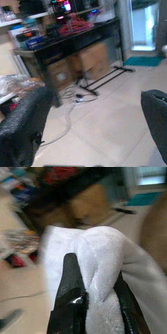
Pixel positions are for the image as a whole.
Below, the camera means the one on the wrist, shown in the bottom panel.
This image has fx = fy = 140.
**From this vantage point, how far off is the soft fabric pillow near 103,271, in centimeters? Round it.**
6 centimeters.

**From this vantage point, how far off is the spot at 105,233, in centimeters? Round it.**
7 centimeters.

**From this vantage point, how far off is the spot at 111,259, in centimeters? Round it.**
6 centimeters.

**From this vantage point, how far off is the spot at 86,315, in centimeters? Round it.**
6 centimeters.

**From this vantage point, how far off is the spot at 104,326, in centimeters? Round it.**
5 centimeters.

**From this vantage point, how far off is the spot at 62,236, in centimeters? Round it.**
13 centimeters.

